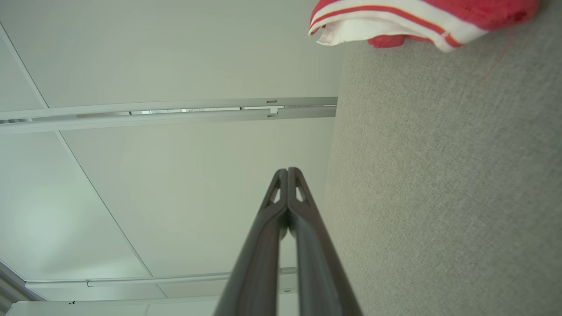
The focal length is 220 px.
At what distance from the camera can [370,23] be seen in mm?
156

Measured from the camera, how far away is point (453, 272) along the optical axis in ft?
0.519

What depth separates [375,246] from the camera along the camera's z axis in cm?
27.7

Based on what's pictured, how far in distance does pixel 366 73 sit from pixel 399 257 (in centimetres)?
22.8

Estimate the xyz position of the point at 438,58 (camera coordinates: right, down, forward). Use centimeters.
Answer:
(12.3, -7.6, 16.2)

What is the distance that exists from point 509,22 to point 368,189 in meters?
0.228

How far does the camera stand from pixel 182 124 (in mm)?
646

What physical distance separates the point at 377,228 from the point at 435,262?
0.094 m

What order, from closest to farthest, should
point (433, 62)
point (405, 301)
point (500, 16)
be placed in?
point (500, 16) < point (433, 62) < point (405, 301)

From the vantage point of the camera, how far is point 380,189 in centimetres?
26.1

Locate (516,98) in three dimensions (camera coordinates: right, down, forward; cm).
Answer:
(13.0, -3.1, 11.2)

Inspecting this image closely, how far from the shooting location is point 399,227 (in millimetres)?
223

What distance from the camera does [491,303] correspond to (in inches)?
5.09

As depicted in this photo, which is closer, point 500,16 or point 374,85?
point 500,16

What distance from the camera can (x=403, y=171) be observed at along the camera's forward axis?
214 millimetres

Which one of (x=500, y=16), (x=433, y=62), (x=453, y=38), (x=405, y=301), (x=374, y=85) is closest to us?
(x=500, y=16)

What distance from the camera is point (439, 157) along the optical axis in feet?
0.550

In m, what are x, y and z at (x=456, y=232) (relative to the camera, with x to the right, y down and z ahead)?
(0.130, 0.056, 0.154)

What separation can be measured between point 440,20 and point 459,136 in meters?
0.080

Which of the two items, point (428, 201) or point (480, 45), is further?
point (428, 201)

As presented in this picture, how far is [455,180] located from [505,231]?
4.3cm

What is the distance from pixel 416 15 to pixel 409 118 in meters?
0.101

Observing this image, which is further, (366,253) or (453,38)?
(366,253)
